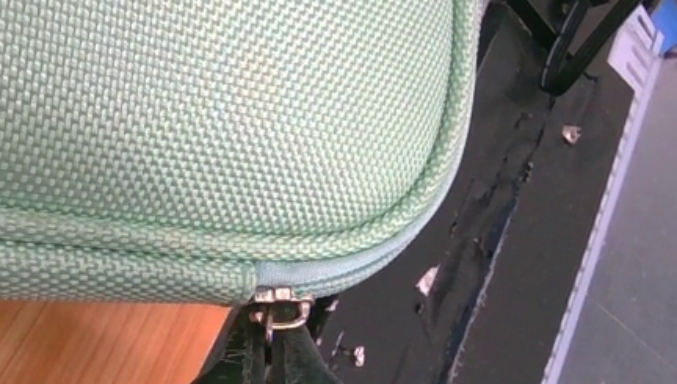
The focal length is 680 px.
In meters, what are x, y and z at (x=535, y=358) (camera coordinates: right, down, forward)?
(0.085, 0.073, 0.298)

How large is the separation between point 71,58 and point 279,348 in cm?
5.7

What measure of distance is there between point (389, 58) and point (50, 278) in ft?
0.232

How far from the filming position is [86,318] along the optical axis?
181mm

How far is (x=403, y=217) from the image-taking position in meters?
0.128

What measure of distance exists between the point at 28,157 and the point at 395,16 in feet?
0.229

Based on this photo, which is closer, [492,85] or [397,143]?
[397,143]

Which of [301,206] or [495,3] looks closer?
[301,206]

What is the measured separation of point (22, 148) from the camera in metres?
0.094

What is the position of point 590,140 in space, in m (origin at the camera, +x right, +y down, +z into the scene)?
(0.117, -0.024, 0.333)

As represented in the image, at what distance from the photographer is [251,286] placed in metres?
0.112

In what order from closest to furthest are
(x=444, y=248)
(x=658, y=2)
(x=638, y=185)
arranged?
(x=444, y=248), (x=638, y=185), (x=658, y=2)

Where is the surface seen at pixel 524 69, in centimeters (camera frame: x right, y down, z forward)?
(8.0, -5.3, 30.8)

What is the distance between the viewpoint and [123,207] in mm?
101

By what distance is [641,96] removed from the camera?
368 millimetres

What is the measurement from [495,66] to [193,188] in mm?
217

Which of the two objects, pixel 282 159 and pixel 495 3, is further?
pixel 495 3

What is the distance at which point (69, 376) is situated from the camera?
177 mm

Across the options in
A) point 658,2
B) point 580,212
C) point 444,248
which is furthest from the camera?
point 658,2

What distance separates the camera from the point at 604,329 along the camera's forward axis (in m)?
0.334

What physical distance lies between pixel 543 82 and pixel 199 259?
0.786 feet

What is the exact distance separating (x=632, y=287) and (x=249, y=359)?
0.292m

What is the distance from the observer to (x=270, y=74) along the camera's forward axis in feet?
0.375
